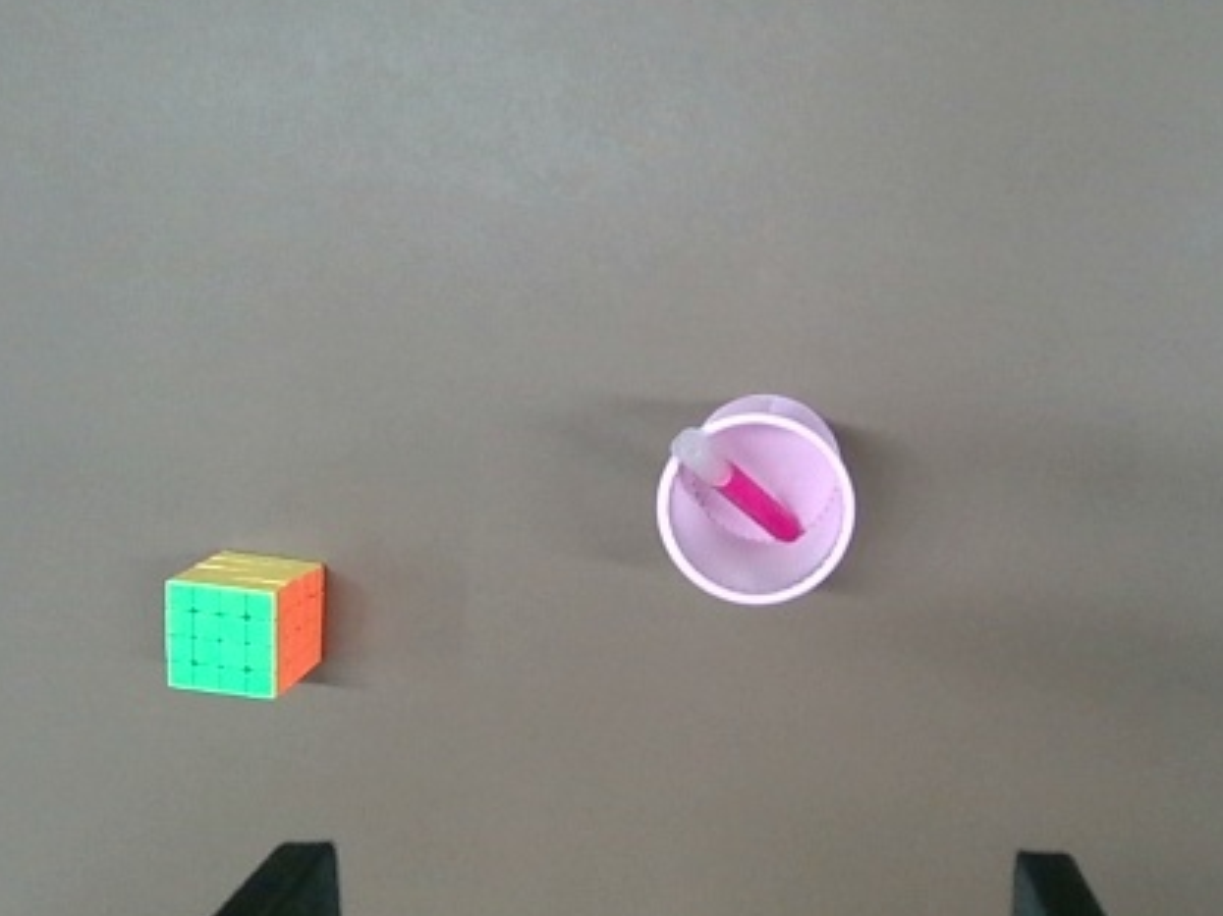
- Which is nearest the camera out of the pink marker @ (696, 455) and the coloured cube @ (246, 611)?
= pink marker
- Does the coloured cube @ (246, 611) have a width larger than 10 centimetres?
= No.
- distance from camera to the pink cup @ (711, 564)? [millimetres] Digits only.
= 554
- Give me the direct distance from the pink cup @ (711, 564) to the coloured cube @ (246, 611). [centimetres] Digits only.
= 24.5
